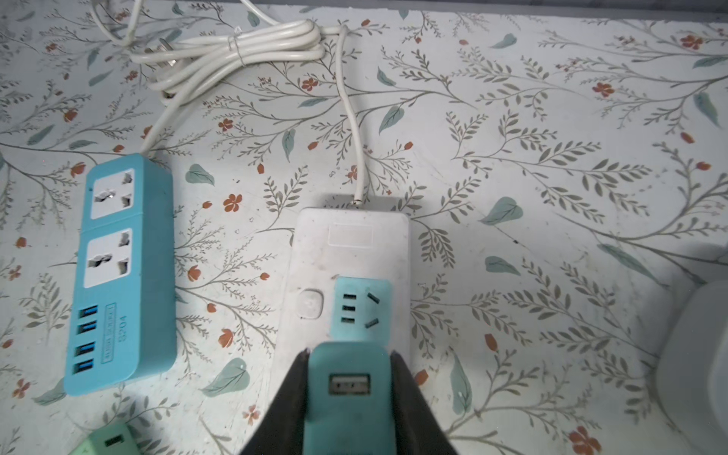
What's the camera's distance to the white strip near (315, 252), in inches? Roughly is fine. about 7in
If I'm looking through this camera, how far away is the spot at pixel (427, 284), in inches? Roughly is fine. about 7in
How far from the camera would you say the spot at pixel (376, 146) is, in inches? Roughly is fine. about 9in
How far away from the viewer does the spot at pixel (103, 259) sit, in inches? Roughly is fine. about 7in
Estimate depth: the spot at pixel (535, 337). In inches, please. Roughly is fine. about 6in
Can you tell how far the spot at pixel (583, 305) is from the camera, in inches? Roughly is fine. about 7in
Tell me the distance between the camera and the spot at pixel (206, 259). In inches, please. Roughly is fine. about 8in
What's the distance to the spot at pixel (168, 415) from the camera position, in inches? Roughly is fine. about 7in
